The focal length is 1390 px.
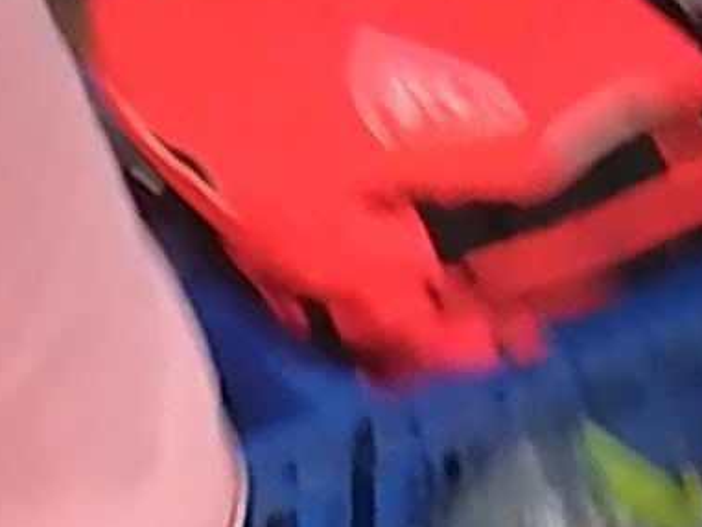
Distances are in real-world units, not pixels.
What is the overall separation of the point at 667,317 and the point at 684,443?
0.796 ft

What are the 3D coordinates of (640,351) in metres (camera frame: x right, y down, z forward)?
(0.256, 0.077, 1.215)

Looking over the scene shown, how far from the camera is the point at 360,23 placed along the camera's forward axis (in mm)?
1277

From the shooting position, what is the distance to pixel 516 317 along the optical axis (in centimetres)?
109.3

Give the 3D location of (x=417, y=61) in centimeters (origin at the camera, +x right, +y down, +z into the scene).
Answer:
(6.0, -18.3, 126.3)

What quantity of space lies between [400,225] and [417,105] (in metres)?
0.231

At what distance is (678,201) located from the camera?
1.205 meters

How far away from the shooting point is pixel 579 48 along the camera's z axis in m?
1.281

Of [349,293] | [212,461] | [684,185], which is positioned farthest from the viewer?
[684,185]

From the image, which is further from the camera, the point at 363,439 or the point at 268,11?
the point at 268,11

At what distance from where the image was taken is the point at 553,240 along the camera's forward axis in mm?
1139

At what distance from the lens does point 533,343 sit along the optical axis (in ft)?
3.600

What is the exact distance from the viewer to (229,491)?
12.83 inches

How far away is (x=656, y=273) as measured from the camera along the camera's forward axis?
47.20 inches

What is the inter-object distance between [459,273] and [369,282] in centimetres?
8.4

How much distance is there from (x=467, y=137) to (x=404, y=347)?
253 mm

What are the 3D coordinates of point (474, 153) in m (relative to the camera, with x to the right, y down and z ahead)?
(0.109, -0.096, 1.221)

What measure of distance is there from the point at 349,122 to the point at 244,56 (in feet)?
0.350

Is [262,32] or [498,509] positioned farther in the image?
[262,32]

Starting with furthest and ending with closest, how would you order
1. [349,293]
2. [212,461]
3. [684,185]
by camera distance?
[684,185] > [349,293] > [212,461]

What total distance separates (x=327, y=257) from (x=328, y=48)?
0.283 metres

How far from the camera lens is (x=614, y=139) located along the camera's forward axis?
122.7 centimetres
